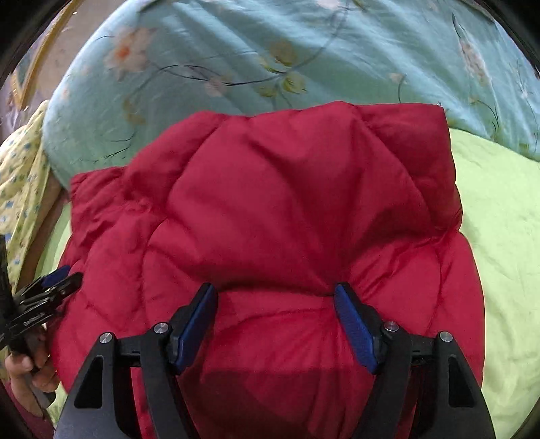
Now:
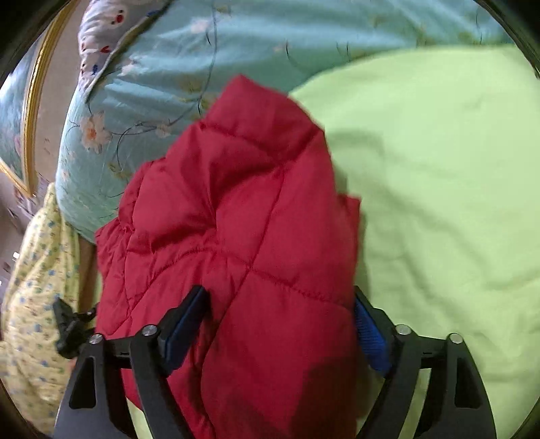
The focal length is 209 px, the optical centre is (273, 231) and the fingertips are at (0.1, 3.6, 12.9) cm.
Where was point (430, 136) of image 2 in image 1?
[499, 235]
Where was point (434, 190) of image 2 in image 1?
[498, 284]
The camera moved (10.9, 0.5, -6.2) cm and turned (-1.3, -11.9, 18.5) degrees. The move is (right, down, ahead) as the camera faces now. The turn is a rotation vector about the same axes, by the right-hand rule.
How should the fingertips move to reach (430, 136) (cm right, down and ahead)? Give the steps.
In image 1: (499, 235)
Lens distortion: too large to triangulate
Depth by eye ≈ 12.8 cm
Right of the camera ≈ 13.6 cm
Down from the camera ≈ -8.2 cm
From the fingertips = (right, down, depth) - fingertips = (13.6, -8.2, 12.8) - (0.1, 3.6, 12.9) = (13.5, -11.8, -0.1) cm
Between the fingers? no
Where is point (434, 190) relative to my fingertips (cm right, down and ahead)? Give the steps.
In image 1: (498, 284)
Lens distortion: too large to triangulate
Depth by eye ≈ 11.6 cm
Right of the camera ≈ 11.7 cm
Down from the camera ≈ -3.0 cm
From the fingertips = (right, down, depth) - fingertips = (11.7, -3.0, 11.6) - (0.1, 3.6, 12.9) = (11.6, -6.6, -1.3) cm
Between the fingers? no
